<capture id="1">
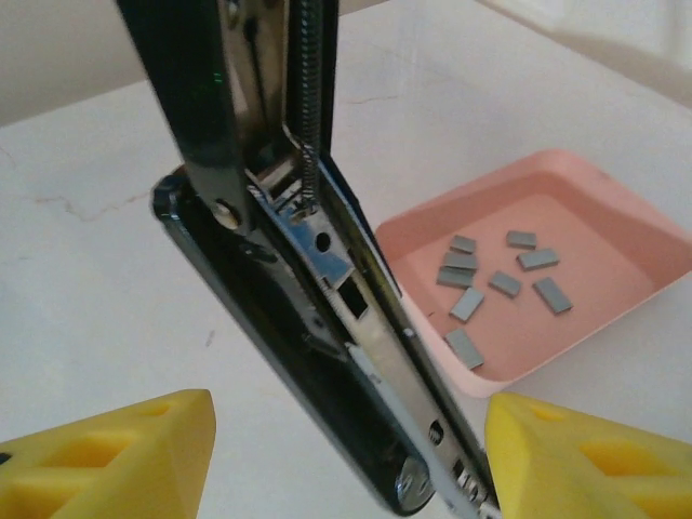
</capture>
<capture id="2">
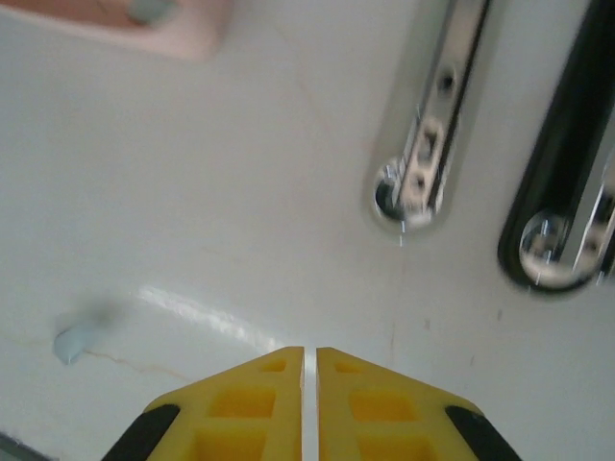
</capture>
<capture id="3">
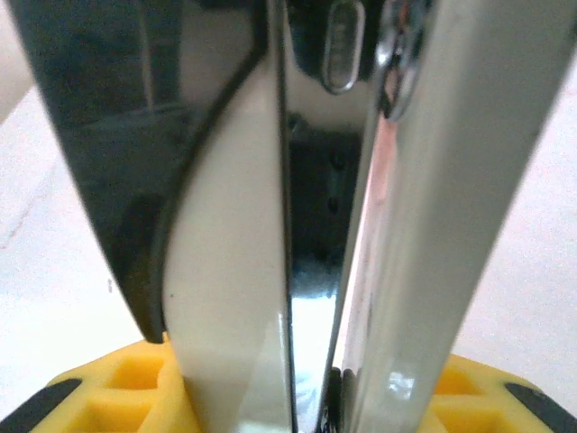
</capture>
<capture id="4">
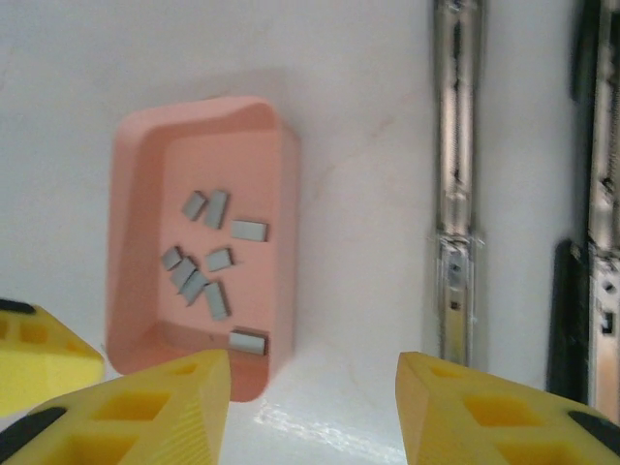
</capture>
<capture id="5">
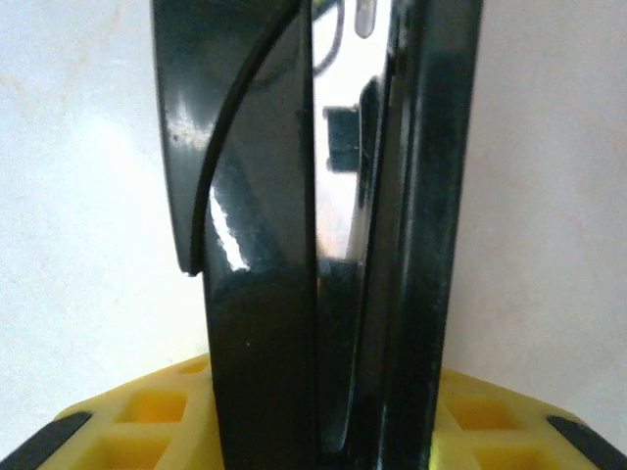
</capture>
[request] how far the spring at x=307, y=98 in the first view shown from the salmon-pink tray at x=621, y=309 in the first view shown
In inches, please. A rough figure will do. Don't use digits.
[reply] twelve inches
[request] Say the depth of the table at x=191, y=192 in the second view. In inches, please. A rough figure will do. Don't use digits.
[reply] seven inches
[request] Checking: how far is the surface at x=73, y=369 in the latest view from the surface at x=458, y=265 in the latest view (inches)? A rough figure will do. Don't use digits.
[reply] four inches
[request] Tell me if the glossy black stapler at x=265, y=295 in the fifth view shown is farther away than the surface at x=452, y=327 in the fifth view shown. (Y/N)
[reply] N
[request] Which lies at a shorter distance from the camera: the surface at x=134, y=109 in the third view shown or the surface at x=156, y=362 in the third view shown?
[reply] the surface at x=134, y=109 in the third view shown
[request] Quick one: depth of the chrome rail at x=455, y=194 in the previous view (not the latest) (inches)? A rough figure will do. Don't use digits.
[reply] eight inches
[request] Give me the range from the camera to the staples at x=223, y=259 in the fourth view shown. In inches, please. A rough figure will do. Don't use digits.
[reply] eleven inches
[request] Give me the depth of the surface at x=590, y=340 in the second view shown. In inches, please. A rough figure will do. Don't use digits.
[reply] six inches
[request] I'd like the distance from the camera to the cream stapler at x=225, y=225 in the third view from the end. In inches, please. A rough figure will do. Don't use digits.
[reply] two inches
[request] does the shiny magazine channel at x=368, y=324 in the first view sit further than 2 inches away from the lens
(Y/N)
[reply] Y
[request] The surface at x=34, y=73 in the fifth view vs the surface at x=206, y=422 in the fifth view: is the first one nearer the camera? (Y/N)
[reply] N
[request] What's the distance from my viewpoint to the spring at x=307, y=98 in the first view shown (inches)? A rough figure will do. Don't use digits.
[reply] three inches
